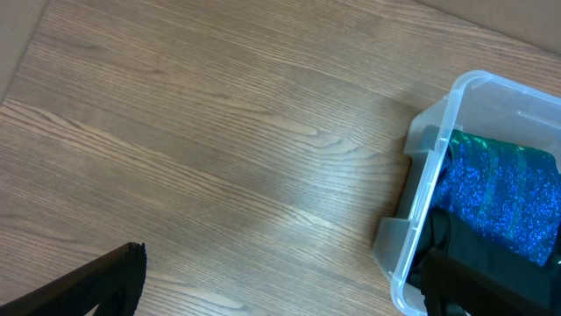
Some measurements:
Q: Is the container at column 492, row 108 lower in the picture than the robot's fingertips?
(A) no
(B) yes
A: (A) no
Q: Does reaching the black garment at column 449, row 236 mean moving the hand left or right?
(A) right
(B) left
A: (A) right
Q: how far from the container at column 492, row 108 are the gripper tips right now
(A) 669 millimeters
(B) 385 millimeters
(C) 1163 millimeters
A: (B) 385 millimeters
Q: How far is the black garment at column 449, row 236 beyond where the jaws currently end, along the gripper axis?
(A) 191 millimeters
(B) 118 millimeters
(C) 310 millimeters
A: (A) 191 millimeters
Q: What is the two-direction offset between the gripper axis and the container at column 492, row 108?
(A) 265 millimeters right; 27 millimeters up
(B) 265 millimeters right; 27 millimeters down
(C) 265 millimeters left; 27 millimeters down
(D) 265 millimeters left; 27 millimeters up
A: (B) 265 millimeters right; 27 millimeters down
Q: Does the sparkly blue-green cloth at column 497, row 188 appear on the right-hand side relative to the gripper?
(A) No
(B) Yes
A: (B) Yes
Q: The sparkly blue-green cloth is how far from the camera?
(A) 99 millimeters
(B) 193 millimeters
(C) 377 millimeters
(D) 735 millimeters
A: (C) 377 millimeters
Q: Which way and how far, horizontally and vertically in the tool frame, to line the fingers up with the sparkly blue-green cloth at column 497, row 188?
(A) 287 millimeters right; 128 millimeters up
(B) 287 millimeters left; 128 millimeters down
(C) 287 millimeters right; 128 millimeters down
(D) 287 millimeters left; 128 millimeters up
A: (C) 287 millimeters right; 128 millimeters down
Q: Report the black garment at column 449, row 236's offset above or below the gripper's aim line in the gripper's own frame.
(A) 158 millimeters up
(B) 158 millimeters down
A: (B) 158 millimeters down
